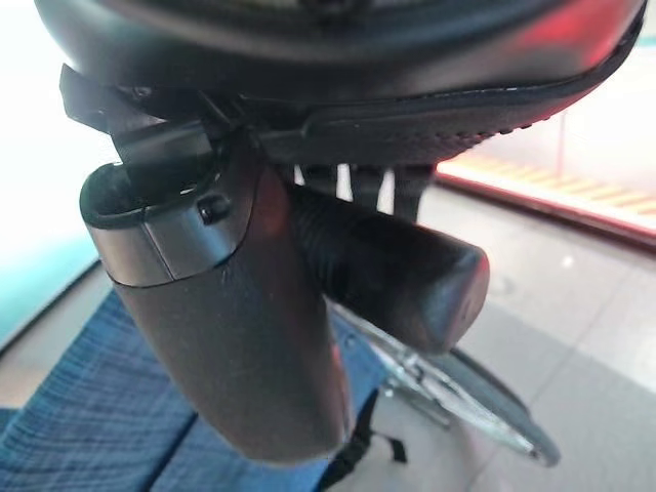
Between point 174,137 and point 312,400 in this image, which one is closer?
point 174,137

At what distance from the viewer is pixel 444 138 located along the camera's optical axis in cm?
6.7

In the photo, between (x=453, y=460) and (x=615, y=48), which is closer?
(x=615, y=48)

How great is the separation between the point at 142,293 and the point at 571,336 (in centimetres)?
84.0

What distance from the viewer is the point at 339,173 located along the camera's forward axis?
11.8cm

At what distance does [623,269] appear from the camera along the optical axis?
2.243ft

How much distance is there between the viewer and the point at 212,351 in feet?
0.225

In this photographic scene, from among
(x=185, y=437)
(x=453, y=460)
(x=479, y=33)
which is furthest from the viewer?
(x=453, y=460)

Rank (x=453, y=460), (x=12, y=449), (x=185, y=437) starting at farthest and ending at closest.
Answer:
(x=453, y=460), (x=185, y=437), (x=12, y=449)

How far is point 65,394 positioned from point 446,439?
2.298 feet

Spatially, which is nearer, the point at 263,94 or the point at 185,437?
the point at 263,94

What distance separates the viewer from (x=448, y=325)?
77 millimetres

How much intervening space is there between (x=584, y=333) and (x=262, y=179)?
833 mm

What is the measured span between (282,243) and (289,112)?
0.027m

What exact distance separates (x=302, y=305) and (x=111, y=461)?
270 mm

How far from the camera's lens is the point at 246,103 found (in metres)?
0.056

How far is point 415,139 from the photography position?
68 mm

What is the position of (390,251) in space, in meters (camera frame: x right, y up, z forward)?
(0.016, 0.001, 0.080)

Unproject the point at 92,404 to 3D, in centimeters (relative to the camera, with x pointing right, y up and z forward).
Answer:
(-16.2, -10.3, 21.5)

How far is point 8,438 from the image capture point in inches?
7.21

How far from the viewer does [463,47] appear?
45mm

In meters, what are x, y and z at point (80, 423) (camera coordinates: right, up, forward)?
(-0.168, -0.115, 0.211)

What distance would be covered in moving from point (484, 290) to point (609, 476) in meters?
0.722
